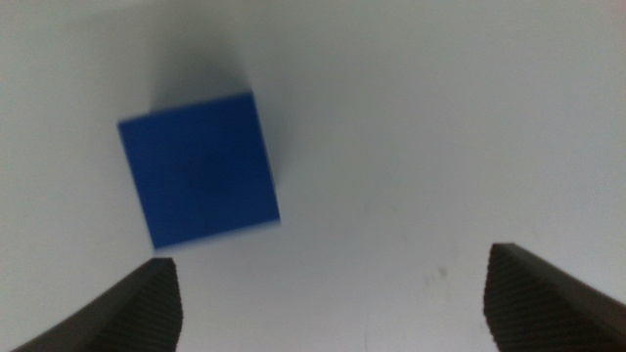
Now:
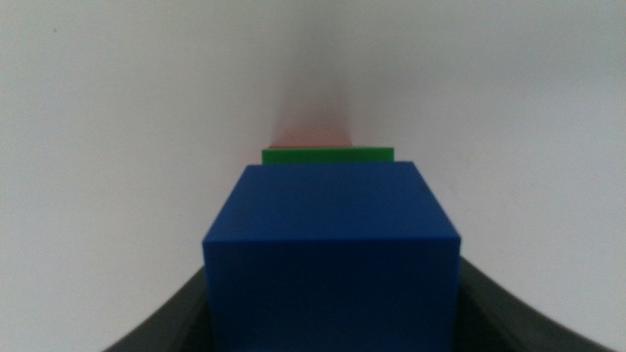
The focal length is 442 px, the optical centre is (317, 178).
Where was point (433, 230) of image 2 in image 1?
on the gripper
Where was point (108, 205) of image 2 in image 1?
[487, 50]
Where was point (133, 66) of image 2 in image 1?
out of view
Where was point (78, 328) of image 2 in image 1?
[469, 196]
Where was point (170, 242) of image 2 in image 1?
[557, 78]
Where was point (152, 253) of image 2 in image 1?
[538, 95]
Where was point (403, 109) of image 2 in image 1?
out of view
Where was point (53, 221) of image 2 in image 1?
[429, 84]
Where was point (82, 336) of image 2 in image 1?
[473, 205]
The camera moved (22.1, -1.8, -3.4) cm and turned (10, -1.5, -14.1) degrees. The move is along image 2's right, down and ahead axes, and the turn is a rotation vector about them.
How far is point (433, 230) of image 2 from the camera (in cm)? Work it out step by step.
Match in image 1: it moves with the camera, so can't triangulate
Depth ≈ 9.6 cm
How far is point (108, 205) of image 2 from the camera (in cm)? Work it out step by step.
Match in image 1: (487, 50)
Lens distortion: small
Corrected for the turn = (487, 50) rotated by (-10, 1.5, 14.1) degrees = (512, 174)
Parallax in x = 512 − 108 = 404 px
Pixels from centre = 512 − 317 = 195 px
Depth = (focal length × move right − pixels from centre × move ahead) ÷ parallax = (442 × 22.1 − 195 × (-3.4)) ÷ 404 = (9768.2 − (-663)) ÷ 404 = 10431.2 ÷ 404 = 25.8 cm
